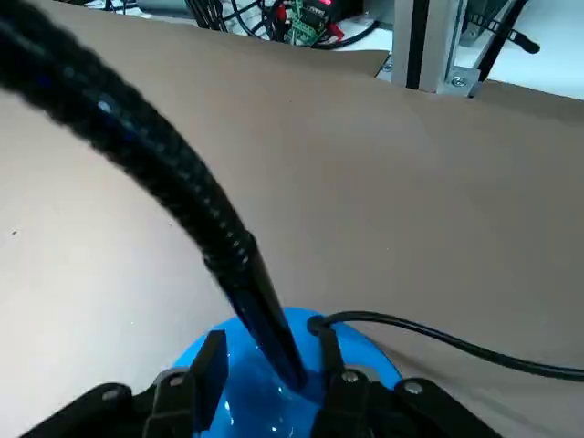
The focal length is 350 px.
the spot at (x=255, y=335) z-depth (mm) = 104
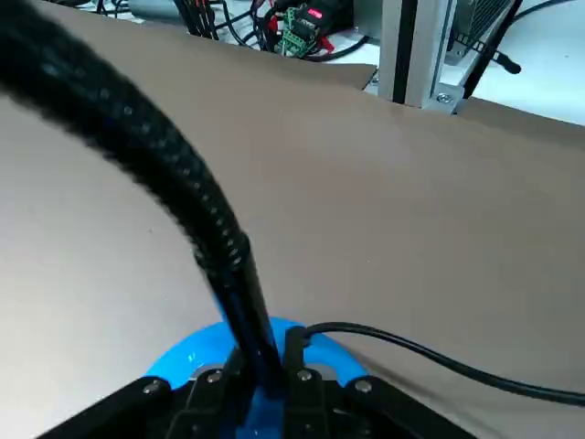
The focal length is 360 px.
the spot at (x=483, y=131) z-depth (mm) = 266
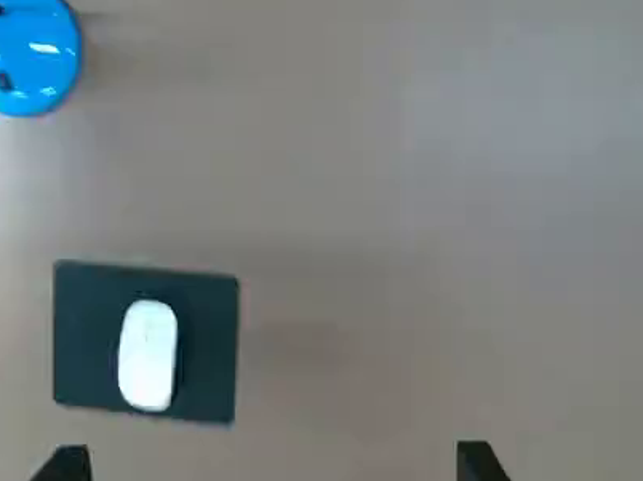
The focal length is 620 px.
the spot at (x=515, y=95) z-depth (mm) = 577
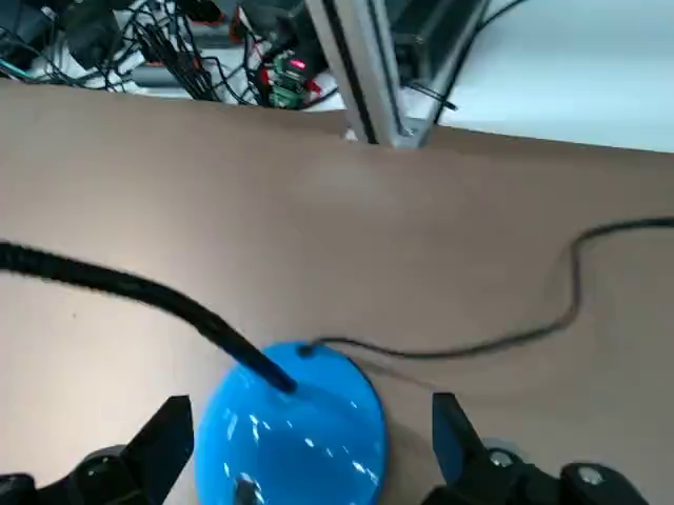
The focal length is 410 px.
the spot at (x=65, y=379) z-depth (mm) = 374
